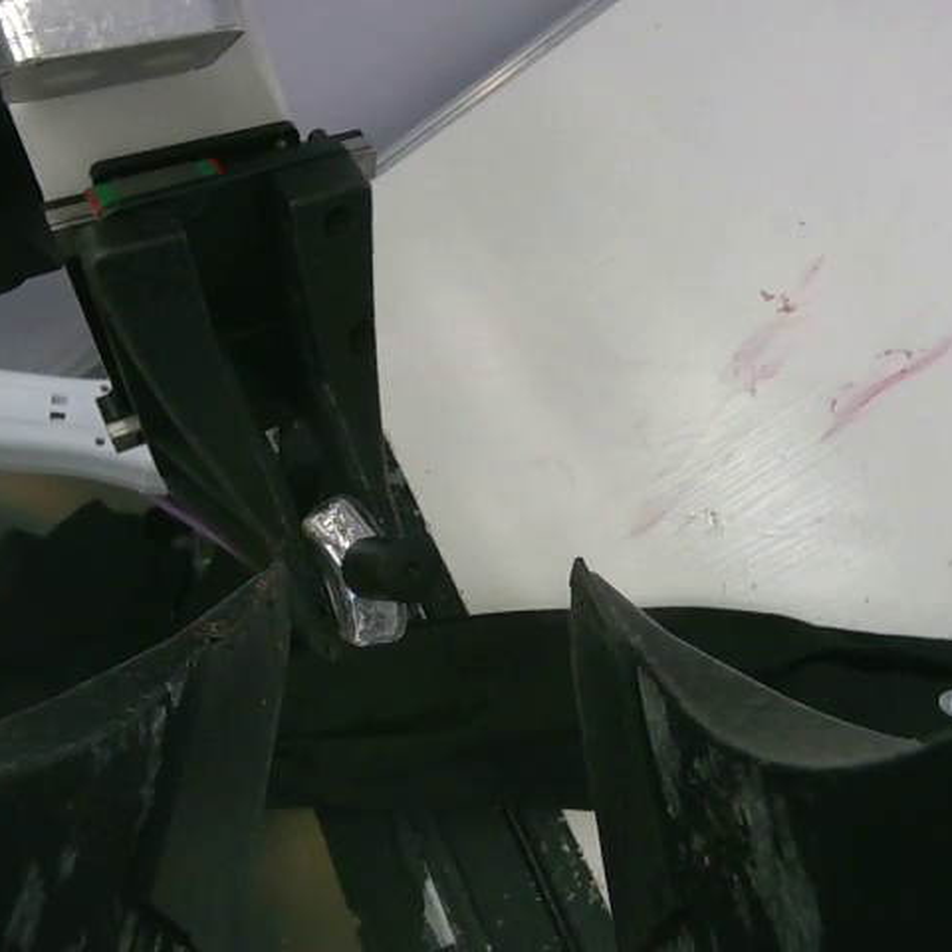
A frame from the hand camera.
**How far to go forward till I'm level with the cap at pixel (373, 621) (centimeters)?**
1.8 cm

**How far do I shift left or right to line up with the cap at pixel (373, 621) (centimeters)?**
1.6 cm left

